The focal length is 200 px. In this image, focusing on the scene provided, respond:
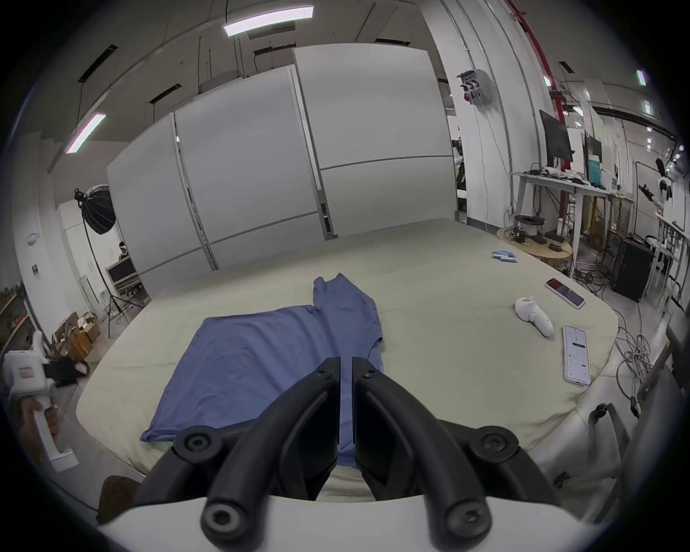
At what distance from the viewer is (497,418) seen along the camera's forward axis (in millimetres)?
219

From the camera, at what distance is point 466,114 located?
5.097ft

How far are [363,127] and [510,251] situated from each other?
1.289m

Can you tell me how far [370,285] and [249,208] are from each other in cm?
121.1

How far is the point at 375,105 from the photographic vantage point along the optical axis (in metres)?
1.188

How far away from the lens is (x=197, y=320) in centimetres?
64.2

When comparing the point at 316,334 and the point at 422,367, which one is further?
the point at 316,334

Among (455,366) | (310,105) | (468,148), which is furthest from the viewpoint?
(468,148)

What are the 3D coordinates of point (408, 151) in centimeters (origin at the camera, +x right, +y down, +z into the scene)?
(50.3, -99.5, 138.8)

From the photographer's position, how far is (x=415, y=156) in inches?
55.61

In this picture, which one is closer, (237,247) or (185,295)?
(185,295)

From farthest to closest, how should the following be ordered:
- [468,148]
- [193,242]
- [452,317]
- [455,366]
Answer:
[468,148] → [193,242] → [452,317] → [455,366]

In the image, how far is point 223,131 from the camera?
42.78 inches

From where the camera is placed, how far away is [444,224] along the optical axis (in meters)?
1.083

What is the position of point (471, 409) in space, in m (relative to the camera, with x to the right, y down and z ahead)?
(0.213, 0.224, 0.254)

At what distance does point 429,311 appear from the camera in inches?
19.41

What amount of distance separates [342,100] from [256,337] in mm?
1603

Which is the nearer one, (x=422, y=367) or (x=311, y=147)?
(x=422, y=367)

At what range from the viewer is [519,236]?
1.029 metres

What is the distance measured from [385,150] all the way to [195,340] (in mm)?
1643

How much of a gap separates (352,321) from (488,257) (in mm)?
596

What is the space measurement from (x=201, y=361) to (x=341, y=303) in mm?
450

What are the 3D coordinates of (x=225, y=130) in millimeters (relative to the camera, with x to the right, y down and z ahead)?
(-880, -1076, 1089)
